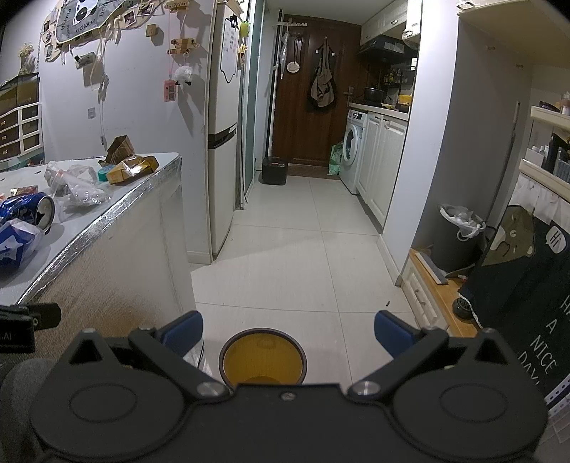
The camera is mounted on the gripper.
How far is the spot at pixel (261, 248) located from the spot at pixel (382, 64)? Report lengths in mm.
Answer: 2713 mm
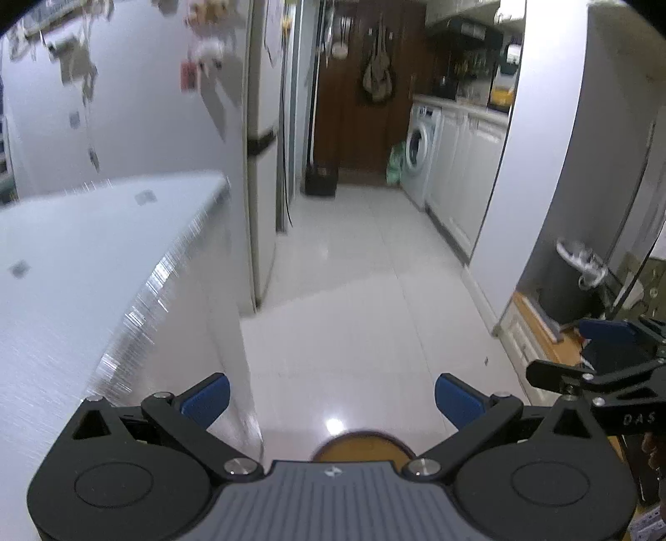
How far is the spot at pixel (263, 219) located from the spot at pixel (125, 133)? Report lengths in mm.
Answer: 634 mm
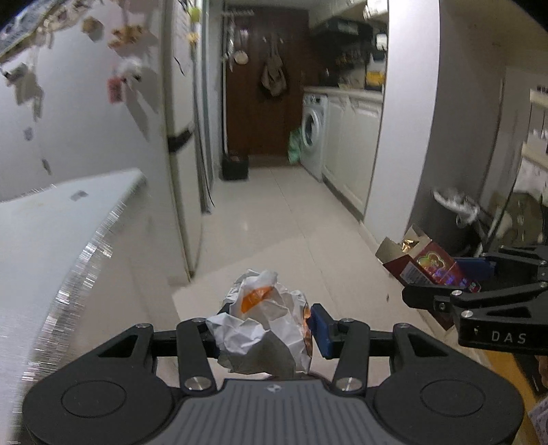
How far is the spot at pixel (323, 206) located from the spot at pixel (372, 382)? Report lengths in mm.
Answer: 1397 mm
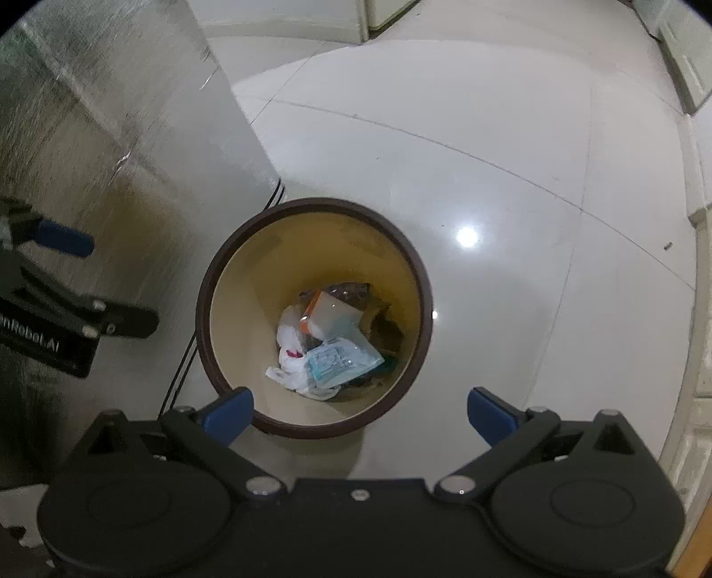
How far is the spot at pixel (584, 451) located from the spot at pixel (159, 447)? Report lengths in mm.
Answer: 112 mm
